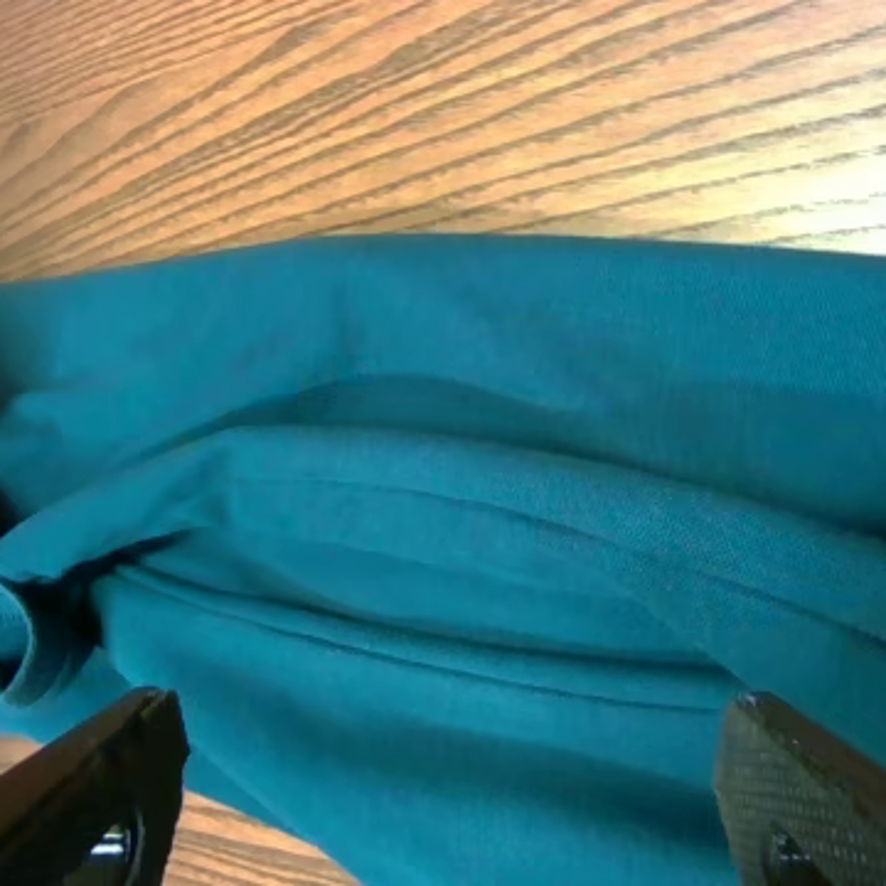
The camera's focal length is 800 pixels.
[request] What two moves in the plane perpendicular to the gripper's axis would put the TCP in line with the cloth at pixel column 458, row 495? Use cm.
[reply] right by 0.2 cm, then down by 3.5 cm
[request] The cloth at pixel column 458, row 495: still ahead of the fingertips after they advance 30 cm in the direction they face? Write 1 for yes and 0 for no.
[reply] 0
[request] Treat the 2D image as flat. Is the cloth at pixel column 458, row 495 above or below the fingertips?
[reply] above
